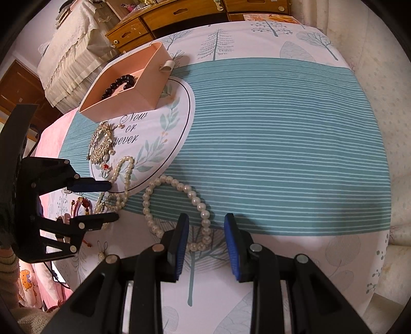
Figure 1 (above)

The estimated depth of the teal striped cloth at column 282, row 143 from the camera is 5.2 inches.
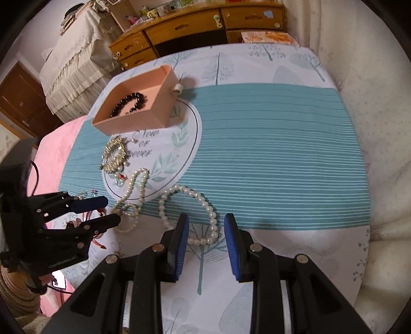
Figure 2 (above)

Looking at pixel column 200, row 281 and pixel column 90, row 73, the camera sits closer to pixel column 200, row 281.
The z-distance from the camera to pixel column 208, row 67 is 10.9 inches.
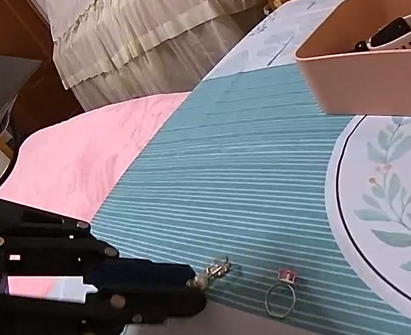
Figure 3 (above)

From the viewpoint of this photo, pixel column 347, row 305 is 5.4 inches away.
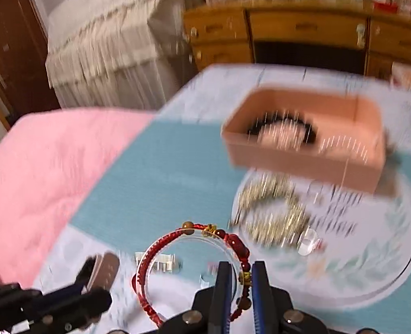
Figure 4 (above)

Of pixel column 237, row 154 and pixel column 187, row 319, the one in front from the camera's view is pixel column 187, row 319.
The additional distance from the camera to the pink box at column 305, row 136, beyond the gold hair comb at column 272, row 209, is 2.0 inches.
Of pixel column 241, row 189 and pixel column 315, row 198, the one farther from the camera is pixel column 241, row 189.
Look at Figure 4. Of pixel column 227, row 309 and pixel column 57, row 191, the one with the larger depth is pixel column 57, row 191.
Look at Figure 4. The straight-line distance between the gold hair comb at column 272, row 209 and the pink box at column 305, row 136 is 4.4 inches.
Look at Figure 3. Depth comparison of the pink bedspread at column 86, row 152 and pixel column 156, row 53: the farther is pixel column 156, row 53.
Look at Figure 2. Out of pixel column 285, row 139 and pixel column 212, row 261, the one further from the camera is pixel column 285, row 139.
